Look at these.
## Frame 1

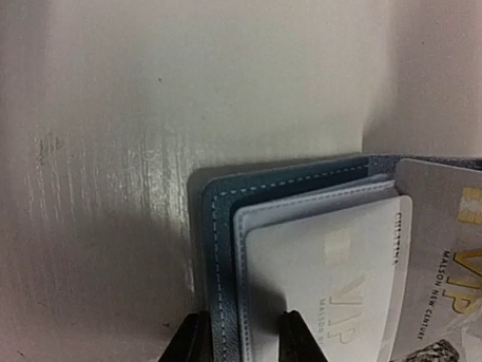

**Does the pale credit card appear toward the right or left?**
right

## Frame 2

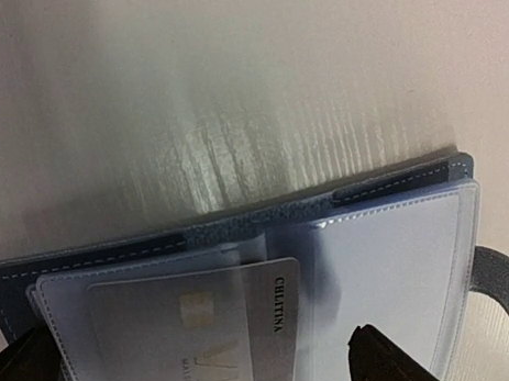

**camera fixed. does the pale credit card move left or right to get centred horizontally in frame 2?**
right

